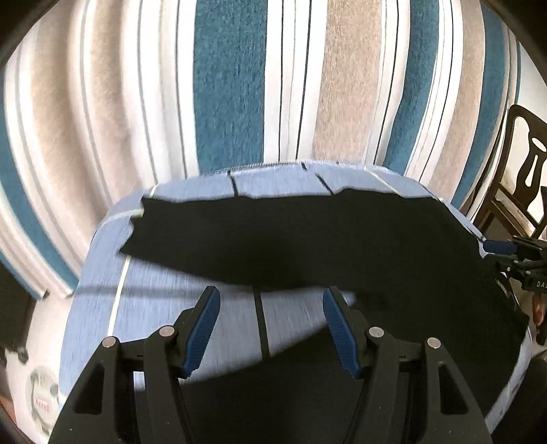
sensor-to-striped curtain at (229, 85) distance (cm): 31
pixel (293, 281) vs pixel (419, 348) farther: pixel (293, 281)
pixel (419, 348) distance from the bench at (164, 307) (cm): 22
